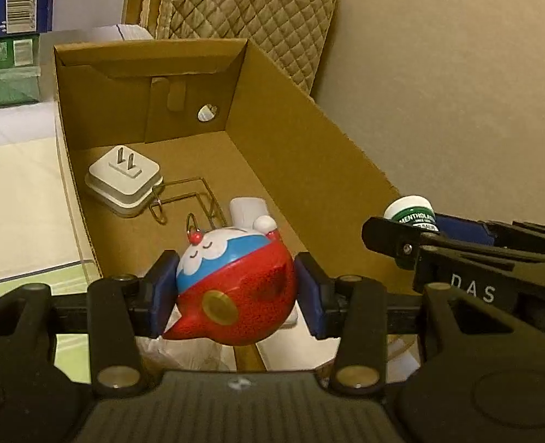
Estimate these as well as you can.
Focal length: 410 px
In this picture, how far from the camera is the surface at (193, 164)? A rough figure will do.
It's 0.44 m away.
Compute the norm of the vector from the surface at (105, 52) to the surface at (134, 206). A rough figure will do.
It's about 0.15 m.
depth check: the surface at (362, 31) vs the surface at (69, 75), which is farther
The surface at (362, 31).
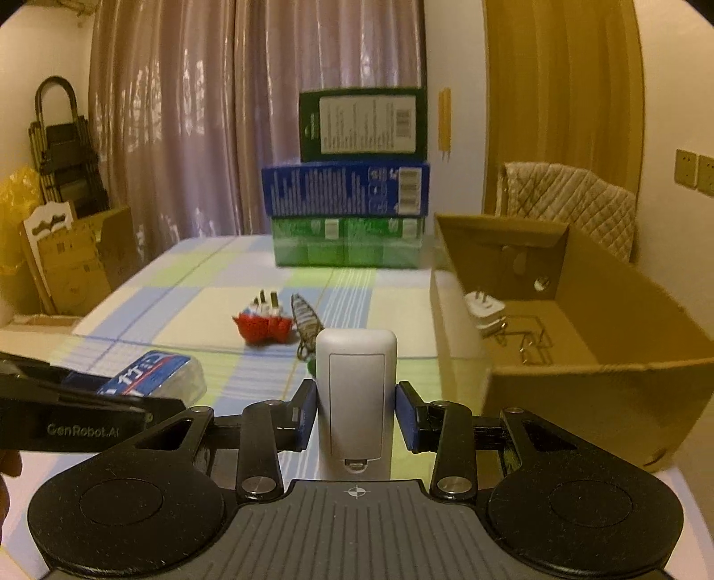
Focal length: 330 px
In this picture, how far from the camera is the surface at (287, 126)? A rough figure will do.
It's 1.36 m away.
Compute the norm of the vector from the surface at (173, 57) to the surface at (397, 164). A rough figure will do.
It's about 1.57 m.
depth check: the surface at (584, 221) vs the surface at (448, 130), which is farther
The surface at (448, 130).
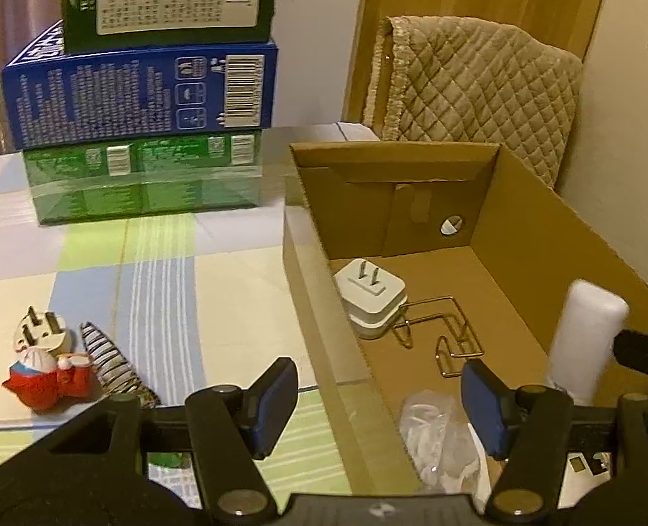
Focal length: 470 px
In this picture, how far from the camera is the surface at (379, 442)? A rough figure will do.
It's 0.21 m away.
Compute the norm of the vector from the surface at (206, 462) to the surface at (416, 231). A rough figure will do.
It's about 0.42 m.
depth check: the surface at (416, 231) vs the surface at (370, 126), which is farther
The surface at (370, 126).
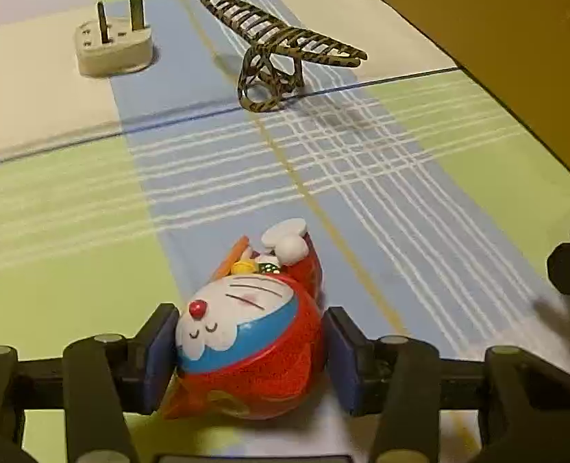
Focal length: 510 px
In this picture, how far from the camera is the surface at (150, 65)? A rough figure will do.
It's 0.30 m away.
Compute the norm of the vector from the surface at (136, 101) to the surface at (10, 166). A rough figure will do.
It's about 0.08 m.
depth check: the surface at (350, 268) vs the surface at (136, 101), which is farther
The surface at (136, 101).
